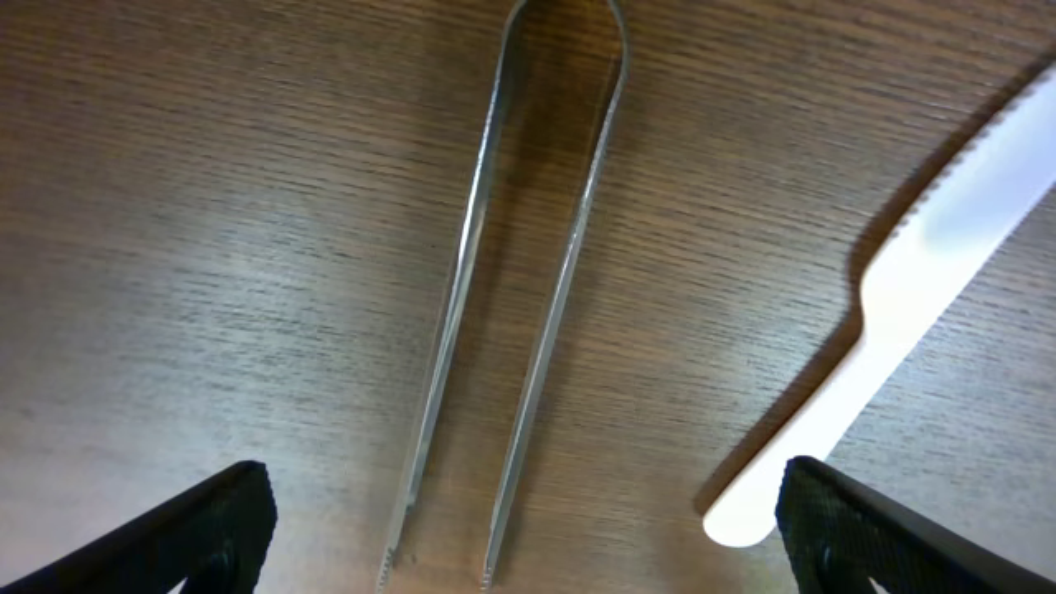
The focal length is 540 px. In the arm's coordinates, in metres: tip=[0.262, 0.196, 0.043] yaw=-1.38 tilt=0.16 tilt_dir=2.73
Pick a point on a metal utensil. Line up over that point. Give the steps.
Metal utensil: at (456, 294)
Where the gripper would land: (546, 312)
Error right in the picture ≈ -0.024 m
Error up in the picture ≈ 0.004 m
Picture right, in the arm's axes = (cos(yaw), sin(yaw)) = (cos(-1.38), sin(-1.38)) = (0.190, -0.982)
Picture up, in the arm's axes = (-sin(yaw), cos(yaw)) = (0.982, 0.190)
Move = error right × picture right + error up × picture up = -0.024 × (0.190, -0.982) + 0.004 × (0.982, 0.190) = (-0.001, 0.024) m
New position = tip + move = (0.262, 0.196) + (-0.001, 0.024) = (0.261, 0.220) m
Distance to move = √((-0.001)² + 0.024²) = 0.024 m
Lined up to begin with (within 0.02 m)? 0.024 ≥ 0.02, so no
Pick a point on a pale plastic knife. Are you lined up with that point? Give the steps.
Pale plastic knife: at (995, 180)
Where the gripper would land: (546, 312)
Error right in the picture ≈ 0.092 m
Error up in the picture ≈ 0.041 m
Picture right, in the arm's axes = (cos(yaw), sin(yaw)) = (cos(-1.38), sin(-1.38)) = (0.190, -0.982)
Picture up, in the arm's axes = (-sin(yaw), cos(yaw)) = (0.982, 0.190)
Move = error right × picture right + error up × picture up = 0.092 × (0.190, -0.982) + 0.041 × (0.982, 0.190) = (0.058, -0.083) m
New position = tip + move = (0.262, 0.196) + (0.058, -0.083) = (0.320, 0.113) m
Distance to move = √(0.058² + (-0.083)²) = 0.101 m
Lined up (within 0.02 m)? 0.101 ≥ 0.02, so no
